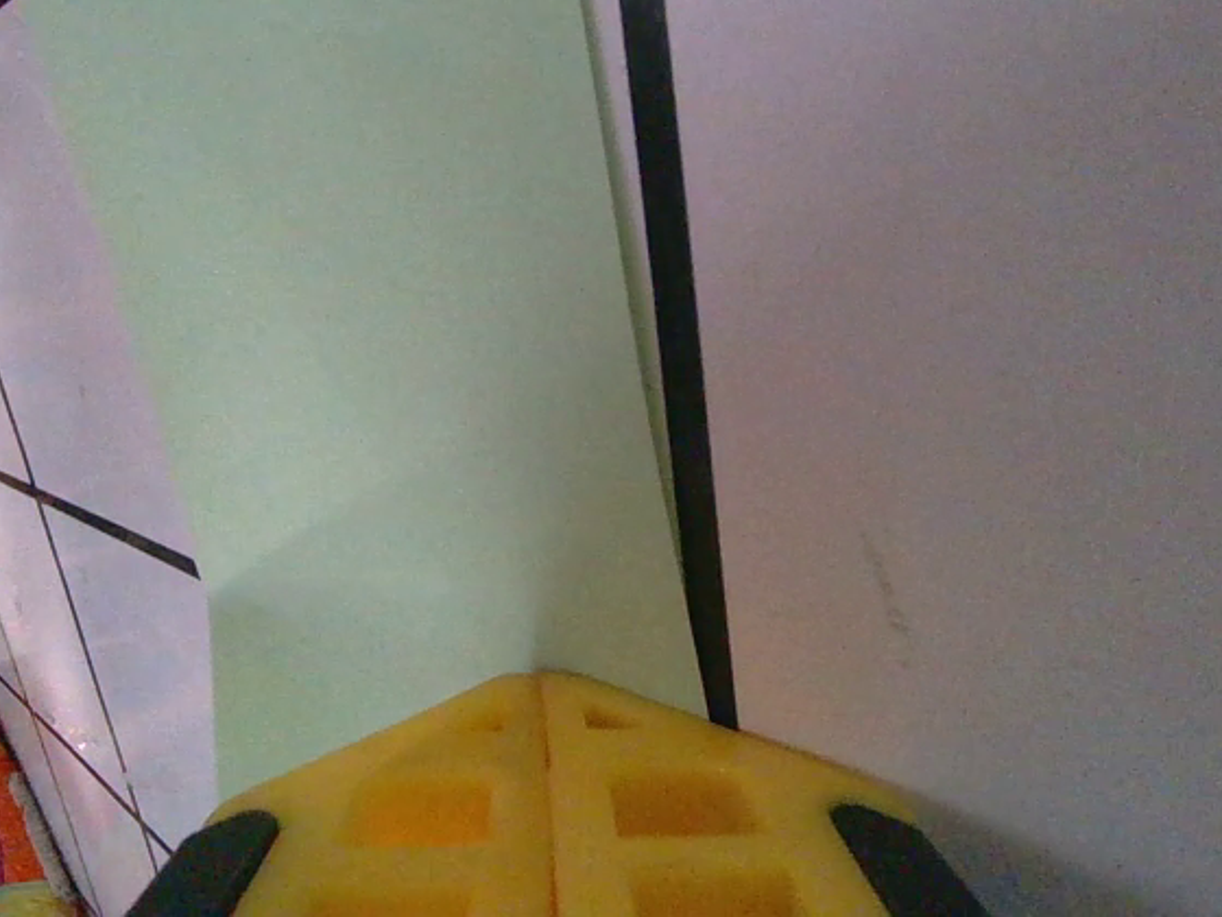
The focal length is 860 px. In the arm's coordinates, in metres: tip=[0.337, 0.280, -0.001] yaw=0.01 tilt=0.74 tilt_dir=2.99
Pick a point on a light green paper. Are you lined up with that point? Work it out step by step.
Light green paper: at (321, 75)
Going straight down, the gripper lands at: (550, 720)
Gap right in the picture ≈ -0.024 m
Gap up in the picture ≈ 0.066 m
Picture right, in the arm's axes = (cos(yaw), sin(yaw)) = (cos(0.01), sin(0.01)) = (1.000, 0.010)
Picture up, in the arm's axes = (-sin(yaw), cos(yaw)) = (-0.010, 1.000)
Move = gap right * picture right + gap up * picture up = -0.024 * (1.000, 0.010) + 0.066 * (-0.010, 1.000) = (-0.025, 0.066) m
Goal = tip + move = (0.337, 0.280) + (-0.025, 0.066) = (0.312, 0.346) m
Length of the move = sqrt((-0.025)^2 + 0.066^2) = 0.071 m
Lined up (within 0.02 m)? 0.071 >= 0.02, so no
